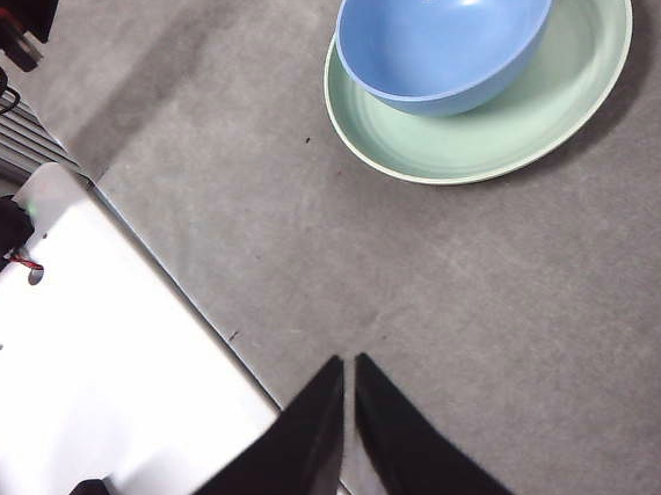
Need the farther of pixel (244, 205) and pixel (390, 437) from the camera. Pixel (244, 205)
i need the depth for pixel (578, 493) 26.4 cm
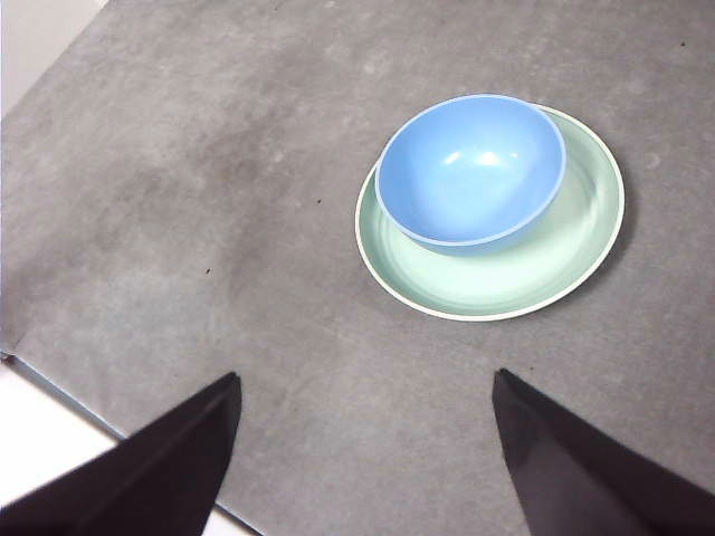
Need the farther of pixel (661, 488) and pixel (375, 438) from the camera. Pixel (375, 438)
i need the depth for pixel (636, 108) 41.2 cm
